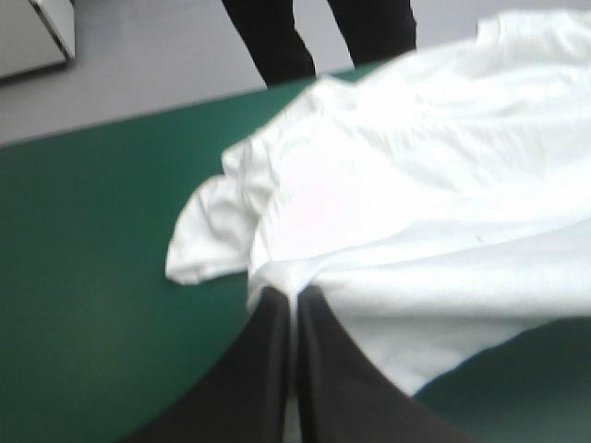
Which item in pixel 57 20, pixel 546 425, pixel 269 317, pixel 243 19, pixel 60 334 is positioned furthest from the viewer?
pixel 57 20

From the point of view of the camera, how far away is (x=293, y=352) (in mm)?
107

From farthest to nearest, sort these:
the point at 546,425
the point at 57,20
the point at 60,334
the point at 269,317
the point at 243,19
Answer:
1. the point at 57,20
2. the point at 243,19
3. the point at 60,334
4. the point at 546,425
5. the point at 269,317

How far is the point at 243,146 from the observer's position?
38.7 centimetres

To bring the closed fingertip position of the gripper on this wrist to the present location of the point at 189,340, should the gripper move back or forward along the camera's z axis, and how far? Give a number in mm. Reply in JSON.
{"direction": "forward", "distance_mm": 181}

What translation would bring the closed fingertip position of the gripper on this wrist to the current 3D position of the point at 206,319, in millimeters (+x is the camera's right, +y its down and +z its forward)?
(-59, 50, 189)

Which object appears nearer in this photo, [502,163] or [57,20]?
[502,163]

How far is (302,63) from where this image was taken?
3.699 feet

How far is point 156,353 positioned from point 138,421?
0.04 meters

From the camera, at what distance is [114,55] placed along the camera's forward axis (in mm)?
2008

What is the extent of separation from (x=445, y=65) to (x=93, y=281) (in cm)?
33.1

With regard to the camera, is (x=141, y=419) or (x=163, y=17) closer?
(x=141, y=419)

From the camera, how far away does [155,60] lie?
1.95 meters

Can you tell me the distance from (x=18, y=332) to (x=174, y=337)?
114 mm

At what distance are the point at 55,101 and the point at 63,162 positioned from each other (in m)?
1.66

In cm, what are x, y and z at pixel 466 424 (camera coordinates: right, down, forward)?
(9.6, 12.3, 25.2)

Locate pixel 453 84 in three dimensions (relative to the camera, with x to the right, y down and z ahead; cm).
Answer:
(13.4, -9.5, 38.1)

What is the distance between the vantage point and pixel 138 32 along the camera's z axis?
2096 millimetres

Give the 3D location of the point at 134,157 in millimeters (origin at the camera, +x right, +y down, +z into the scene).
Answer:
(-143, -38, 416)

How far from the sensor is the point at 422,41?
1.67m

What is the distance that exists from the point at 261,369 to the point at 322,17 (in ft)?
6.30

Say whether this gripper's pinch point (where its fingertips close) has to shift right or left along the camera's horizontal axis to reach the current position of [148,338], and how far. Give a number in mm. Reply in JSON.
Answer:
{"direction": "left", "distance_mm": 97}

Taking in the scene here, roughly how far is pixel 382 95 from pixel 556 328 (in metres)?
0.21

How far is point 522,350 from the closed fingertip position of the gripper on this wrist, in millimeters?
212

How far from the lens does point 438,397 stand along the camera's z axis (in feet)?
0.86

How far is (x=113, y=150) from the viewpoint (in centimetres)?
42.4

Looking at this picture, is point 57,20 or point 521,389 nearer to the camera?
point 521,389
